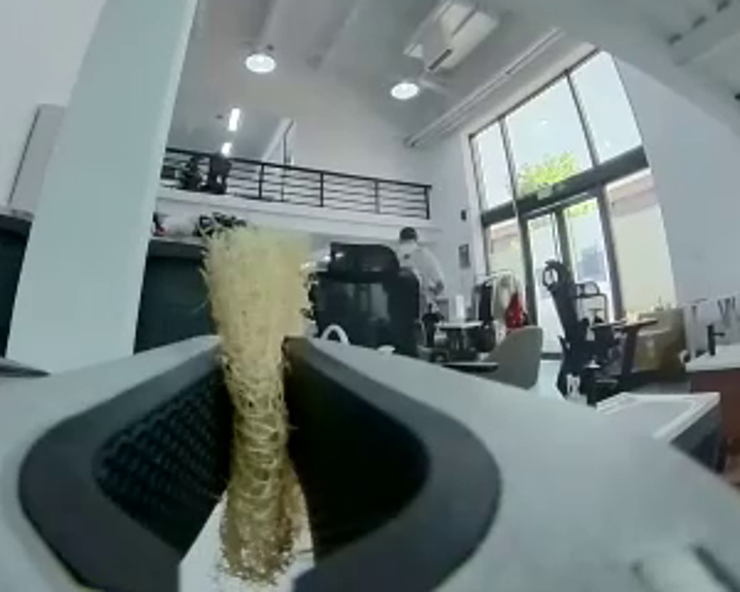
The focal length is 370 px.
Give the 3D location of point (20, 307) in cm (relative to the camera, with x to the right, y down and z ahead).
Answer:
(-61.5, 7.7, 51.8)

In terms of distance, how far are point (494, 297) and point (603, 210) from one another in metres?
2.126

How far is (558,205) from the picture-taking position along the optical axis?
5.532m

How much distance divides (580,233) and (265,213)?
192.62 inches

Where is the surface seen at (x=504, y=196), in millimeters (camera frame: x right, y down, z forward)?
(2382, -1594, 6431)

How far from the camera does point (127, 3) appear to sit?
0.562 meters

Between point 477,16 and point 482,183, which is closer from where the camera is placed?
point 477,16

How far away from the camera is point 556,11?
5.272 feet

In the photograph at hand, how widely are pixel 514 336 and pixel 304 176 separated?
5.449 metres

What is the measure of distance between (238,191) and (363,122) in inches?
109.79

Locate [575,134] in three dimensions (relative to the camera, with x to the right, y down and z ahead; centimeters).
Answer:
(310.6, -207.2, 499.6)

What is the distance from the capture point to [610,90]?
4359mm

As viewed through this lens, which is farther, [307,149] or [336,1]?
[307,149]

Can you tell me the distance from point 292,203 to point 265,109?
1741 mm

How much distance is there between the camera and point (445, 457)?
0.202ft

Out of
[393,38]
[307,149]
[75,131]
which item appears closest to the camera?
[75,131]

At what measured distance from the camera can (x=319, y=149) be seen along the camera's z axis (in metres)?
6.273

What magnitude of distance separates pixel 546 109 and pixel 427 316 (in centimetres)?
431.7

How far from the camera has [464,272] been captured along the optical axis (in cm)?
702.7

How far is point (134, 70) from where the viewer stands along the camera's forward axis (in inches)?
23.23

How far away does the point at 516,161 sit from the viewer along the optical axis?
6094 millimetres

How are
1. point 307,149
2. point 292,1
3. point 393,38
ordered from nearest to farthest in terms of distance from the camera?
1. point 292,1
2. point 393,38
3. point 307,149

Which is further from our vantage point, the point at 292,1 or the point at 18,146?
the point at 292,1
